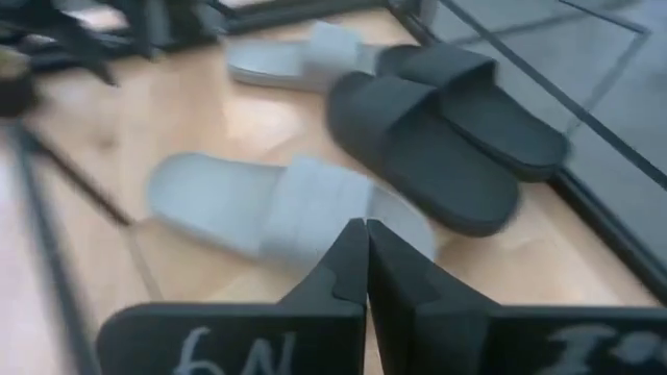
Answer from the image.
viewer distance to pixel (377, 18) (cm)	61
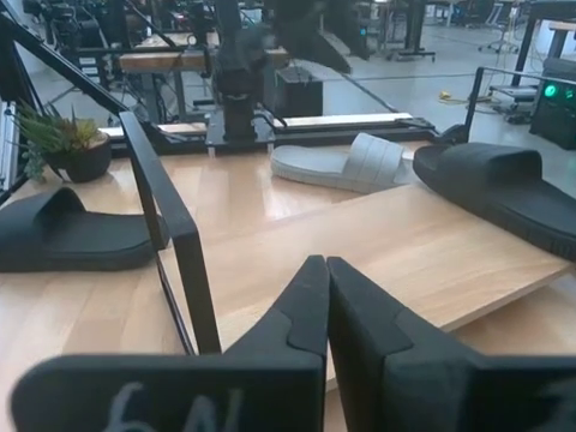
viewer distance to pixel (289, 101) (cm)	256
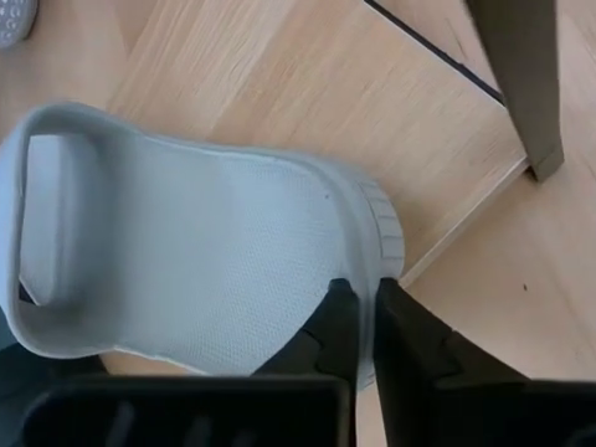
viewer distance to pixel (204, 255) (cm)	16
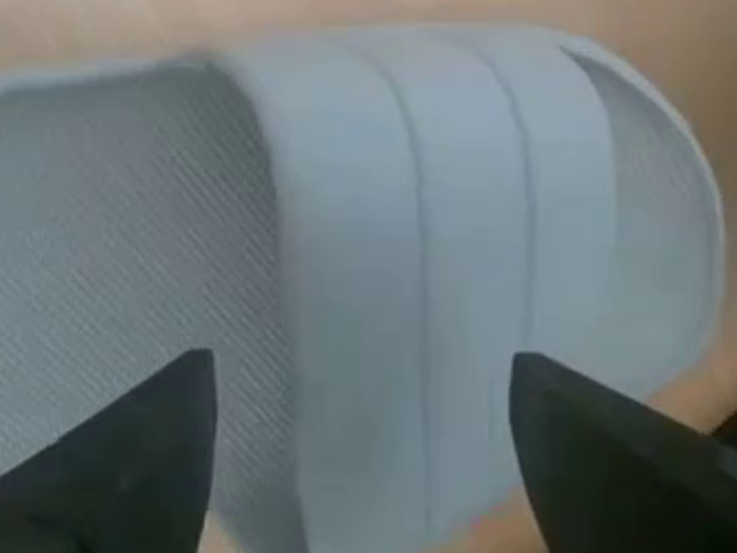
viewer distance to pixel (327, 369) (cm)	12
